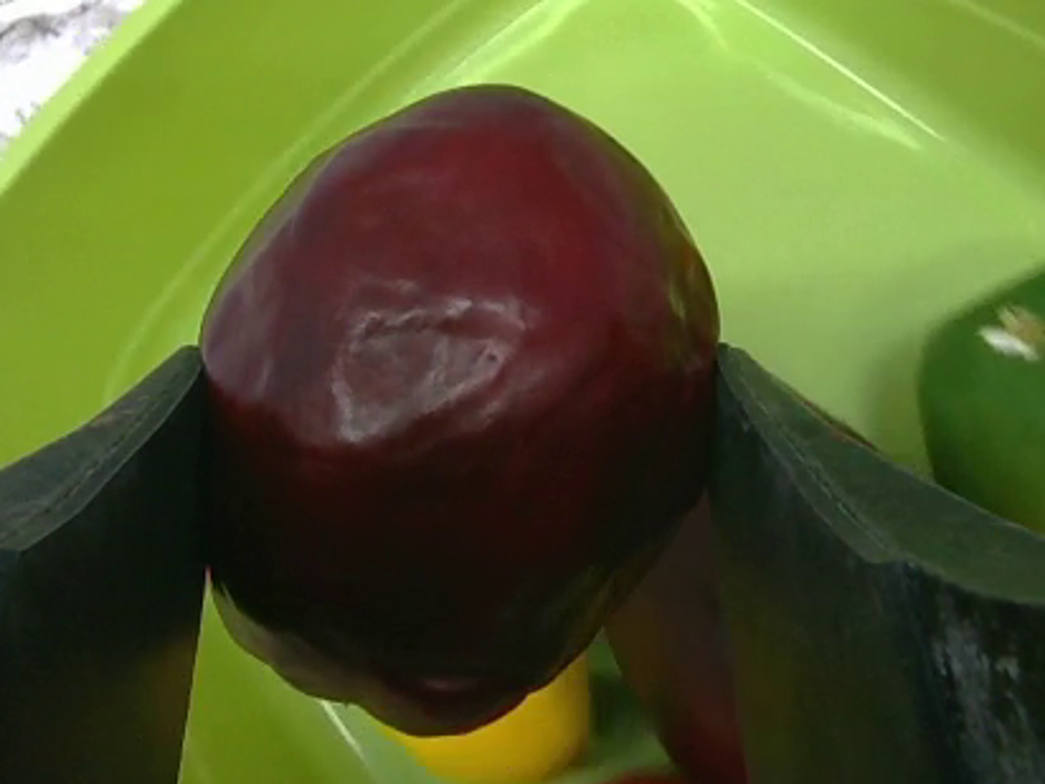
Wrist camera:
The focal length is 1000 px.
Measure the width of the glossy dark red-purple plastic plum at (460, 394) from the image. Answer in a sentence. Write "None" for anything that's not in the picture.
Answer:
The real width of the glossy dark red-purple plastic plum at (460, 394) is roughly 2.6 inches.
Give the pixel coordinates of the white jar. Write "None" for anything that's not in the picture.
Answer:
None
